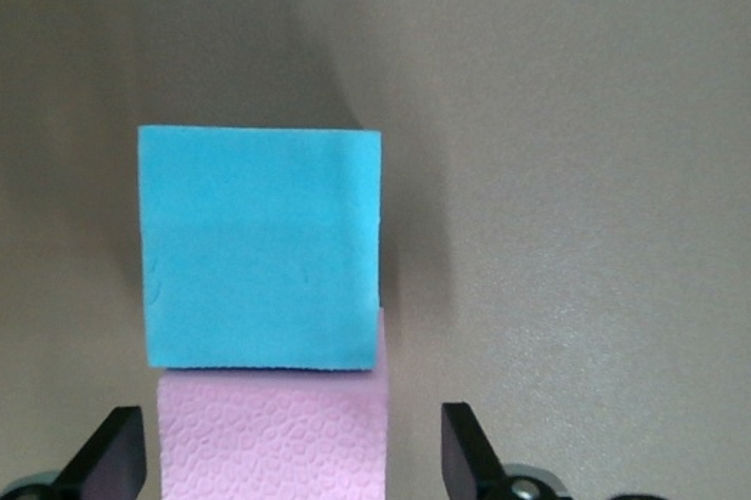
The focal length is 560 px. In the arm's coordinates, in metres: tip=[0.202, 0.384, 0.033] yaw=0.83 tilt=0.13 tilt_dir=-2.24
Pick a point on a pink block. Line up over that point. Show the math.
Pink block: at (274, 454)
Spot straight below the gripper: (293, 416)
Error right in the picture ≈ 0.000 m
Error up in the picture ≈ 0.003 m
Picture right, in the arm's axes = (cos(yaw), sin(yaw)) = (cos(0.83), sin(0.83)) = (0.675, 0.738)
Picture up, in the arm's axes = (-sin(yaw), cos(yaw)) = (-0.738, 0.675)
Move = error right × picture right + error up × picture up = 0.000 × (0.675, 0.738) + 0.003 × (-0.738, 0.675) = (-0.002, 0.002) m
New position = tip + move = (0.202, 0.384) + (-0.002, 0.002) = (0.200, 0.386) m
Length of the move = √((-0.002)² + 0.002²) = 0.003 m
Already lined up (within 0.02 m)? 0.003 < 0.02, so yes
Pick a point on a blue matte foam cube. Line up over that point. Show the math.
Blue matte foam cube: at (261, 218)
Spot straight below the gripper: (293, 416)
Error right in the picture ≈ -0.001 m
Error up in the picture ≈ 0.062 m
Picture right, in the arm's axes = (cos(yaw), sin(yaw)) = (cos(0.83), sin(0.83)) = (0.675, 0.738)
Picture up, in the arm's axes = (-sin(yaw), cos(yaw)) = (-0.738, 0.675)
Move = error right × picture right + error up × picture up = -0.001 × (0.675, 0.738) + 0.062 × (-0.738, 0.675) = (-0.046, 0.041) m
New position = tip + move = (0.202, 0.384) + (-0.046, 0.041) = (0.156, 0.425) m
Length of the move = √((-0.046)² + 0.041²) = 0.062 m
Already lined up (within 0.02 m)? 0.062 ≥ 0.02, so no
